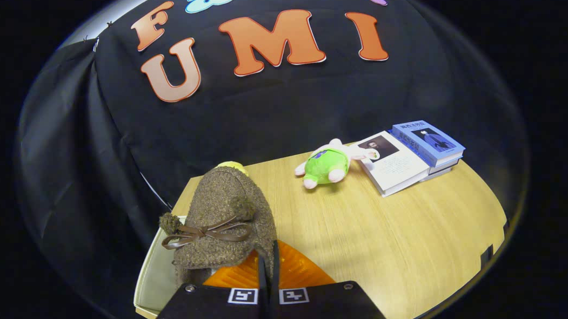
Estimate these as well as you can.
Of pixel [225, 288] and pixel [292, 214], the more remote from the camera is pixel [292, 214].
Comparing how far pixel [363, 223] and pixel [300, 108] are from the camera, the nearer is pixel [363, 223].
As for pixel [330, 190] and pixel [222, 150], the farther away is pixel [222, 150].
